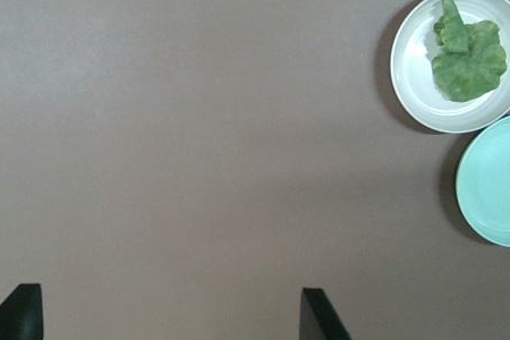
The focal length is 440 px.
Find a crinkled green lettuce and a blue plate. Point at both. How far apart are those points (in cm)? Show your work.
Crinkled green lettuce: at (469, 65), depth ≈ 59.9 cm
Blue plate: at (507, 178), depth ≈ 63.2 cm
Gap in the image plane ≈ 17.5 cm
Depth gap = 63.2 - 59.9 = 3.3 cm
Total distance = sqrt(gap in the image plane^2 + depth gap^2) = sqrt(17.5^2 + 3.3^2) = 17.8 cm
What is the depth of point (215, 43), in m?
0.611
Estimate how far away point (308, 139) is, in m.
0.631
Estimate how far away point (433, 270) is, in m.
0.660
